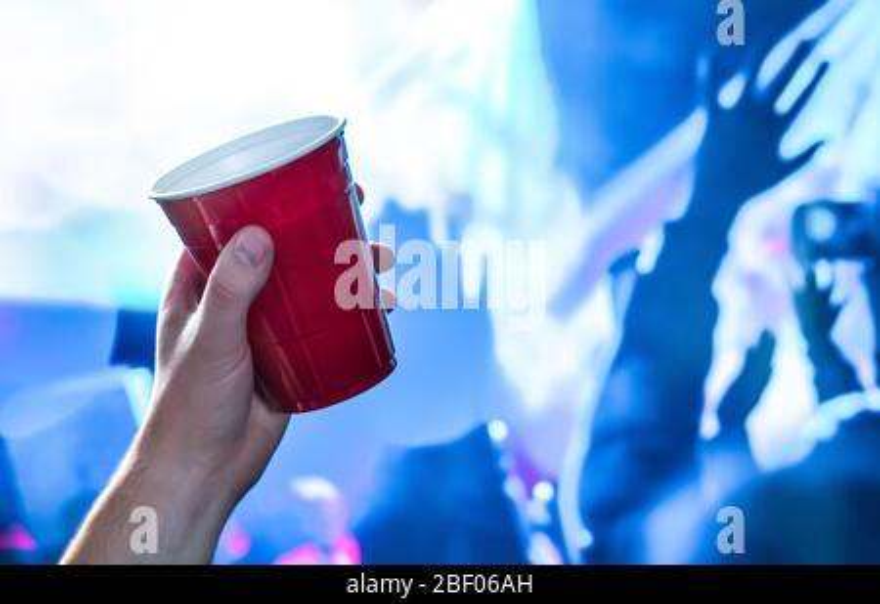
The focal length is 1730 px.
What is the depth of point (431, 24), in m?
1.033
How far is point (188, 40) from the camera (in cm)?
101.8
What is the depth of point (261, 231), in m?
0.735
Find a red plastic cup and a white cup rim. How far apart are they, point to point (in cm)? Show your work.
Red plastic cup: pixel (304, 262), depth ~ 74.8 cm
White cup rim: pixel (241, 149), depth ~ 78.4 cm
Gap across the image ~ 6.1 cm
Depth gap = 78.4 - 74.8 = 3.6 cm
Distance = sqrt(gap across the image**2 + depth gap**2) = sqrt(6.1**2 + 3.6**2) = 7.1 cm
